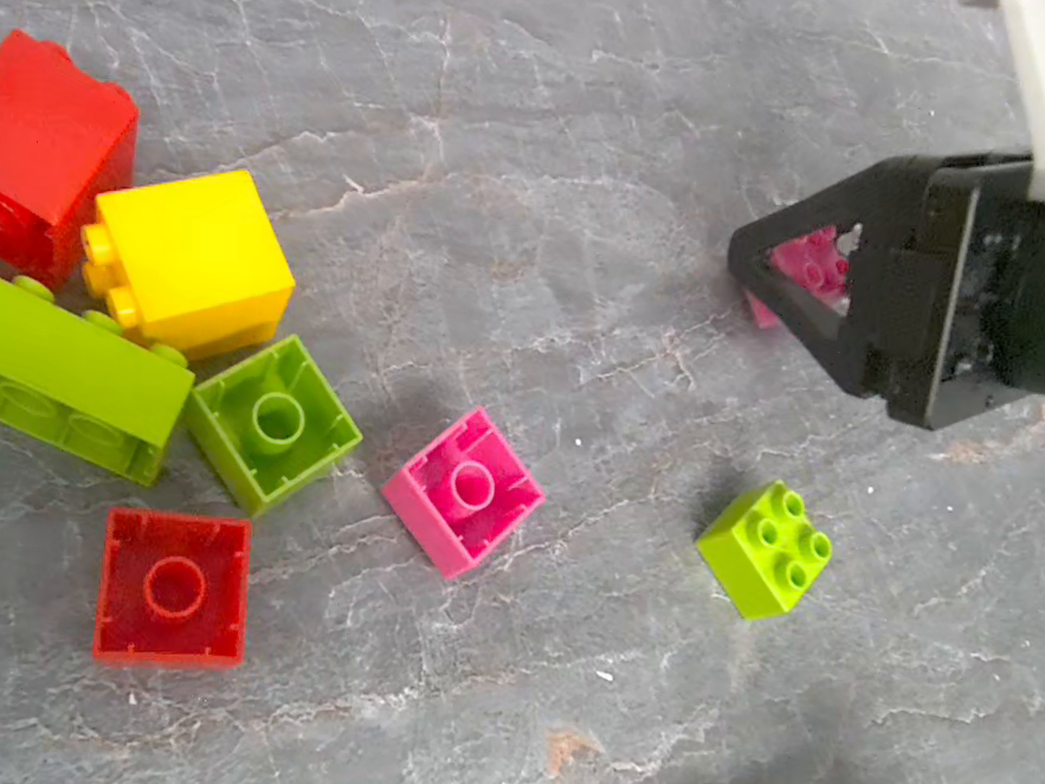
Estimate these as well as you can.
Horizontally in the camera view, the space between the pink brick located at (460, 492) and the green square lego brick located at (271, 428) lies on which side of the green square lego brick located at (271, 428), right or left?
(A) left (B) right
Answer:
B
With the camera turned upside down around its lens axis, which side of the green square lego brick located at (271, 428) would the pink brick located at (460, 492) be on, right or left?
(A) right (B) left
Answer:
B
